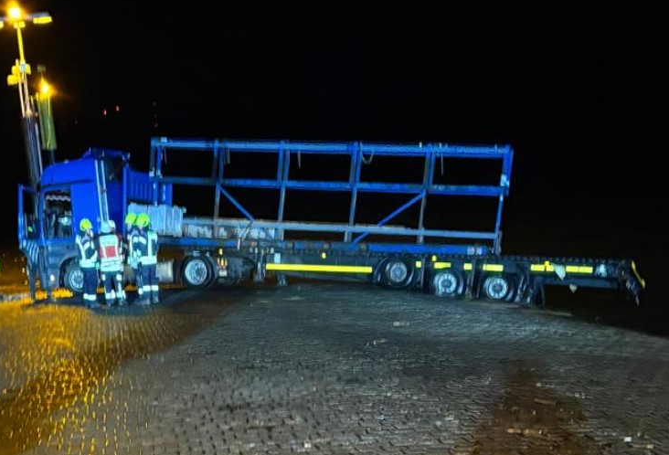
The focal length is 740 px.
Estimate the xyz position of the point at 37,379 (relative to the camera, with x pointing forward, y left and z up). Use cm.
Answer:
(803, 337, -173)

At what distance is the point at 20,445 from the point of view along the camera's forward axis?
5.87m

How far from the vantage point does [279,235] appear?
60.5 ft

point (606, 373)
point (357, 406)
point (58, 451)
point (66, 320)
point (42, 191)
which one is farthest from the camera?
point (42, 191)

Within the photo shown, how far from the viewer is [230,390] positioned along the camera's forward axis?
7.49 meters

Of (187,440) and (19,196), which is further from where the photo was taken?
(19,196)

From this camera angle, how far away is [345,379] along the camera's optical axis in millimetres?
7955

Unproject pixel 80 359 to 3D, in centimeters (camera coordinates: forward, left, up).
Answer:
(903, 322, -168)

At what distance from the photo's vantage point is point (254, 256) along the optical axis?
17606 millimetres

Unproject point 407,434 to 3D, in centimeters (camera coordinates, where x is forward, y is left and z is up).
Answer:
(614, -60, -172)

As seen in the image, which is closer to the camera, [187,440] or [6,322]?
[187,440]

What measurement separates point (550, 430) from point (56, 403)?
463cm

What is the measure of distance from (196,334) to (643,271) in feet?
54.1

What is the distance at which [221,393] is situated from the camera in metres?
7.39

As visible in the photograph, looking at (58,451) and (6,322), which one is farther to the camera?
(6,322)

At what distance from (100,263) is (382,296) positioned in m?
5.79

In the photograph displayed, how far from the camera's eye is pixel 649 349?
10.1 m

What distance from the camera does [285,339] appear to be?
1019 cm

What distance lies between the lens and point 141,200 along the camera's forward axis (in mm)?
18598

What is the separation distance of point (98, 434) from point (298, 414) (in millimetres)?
1801

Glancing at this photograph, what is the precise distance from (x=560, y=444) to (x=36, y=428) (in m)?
4.44

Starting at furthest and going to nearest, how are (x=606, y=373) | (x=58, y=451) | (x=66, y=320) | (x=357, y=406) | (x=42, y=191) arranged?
(x=42, y=191)
(x=66, y=320)
(x=606, y=373)
(x=357, y=406)
(x=58, y=451)

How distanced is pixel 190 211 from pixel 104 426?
37145mm
